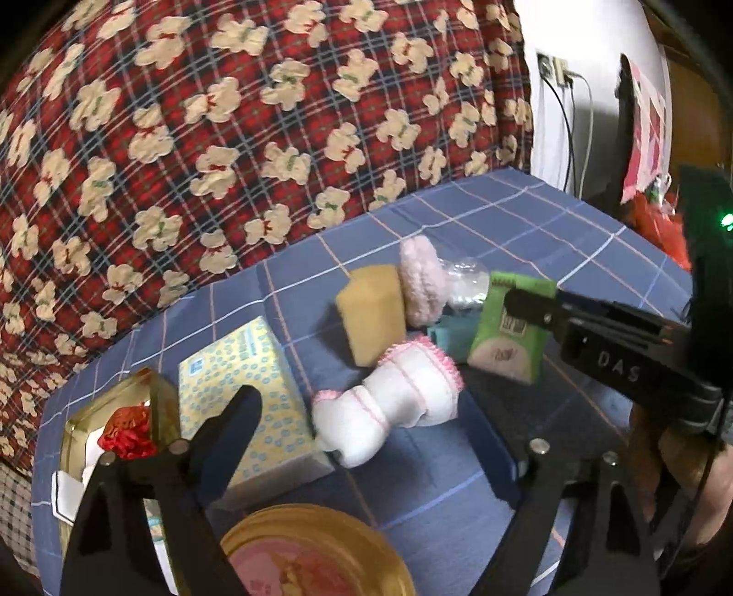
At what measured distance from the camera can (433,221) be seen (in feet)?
1.223

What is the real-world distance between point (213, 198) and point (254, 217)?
2.74 inches

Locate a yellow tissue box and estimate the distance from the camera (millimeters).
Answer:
(269, 364), 182 millimeters

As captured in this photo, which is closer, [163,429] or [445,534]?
[445,534]

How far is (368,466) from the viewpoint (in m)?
0.170

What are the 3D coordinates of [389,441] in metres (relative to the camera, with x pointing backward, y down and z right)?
(-0.179, 0.089, 0.021)

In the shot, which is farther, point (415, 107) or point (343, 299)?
point (415, 107)

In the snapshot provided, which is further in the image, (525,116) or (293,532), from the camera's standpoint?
(525,116)

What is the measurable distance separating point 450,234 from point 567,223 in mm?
191

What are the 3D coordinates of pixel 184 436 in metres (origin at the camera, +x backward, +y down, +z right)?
(-0.153, 0.085, -0.120)

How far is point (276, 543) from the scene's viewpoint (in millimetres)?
98

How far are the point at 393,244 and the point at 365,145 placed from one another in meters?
0.167

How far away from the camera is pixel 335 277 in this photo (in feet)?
1.070

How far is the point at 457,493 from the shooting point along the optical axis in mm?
141

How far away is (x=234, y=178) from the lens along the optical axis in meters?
0.308

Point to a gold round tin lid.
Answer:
(316, 555)

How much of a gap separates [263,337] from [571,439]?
0.791 feet

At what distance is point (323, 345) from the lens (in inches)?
9.96

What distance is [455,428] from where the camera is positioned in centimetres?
17.5
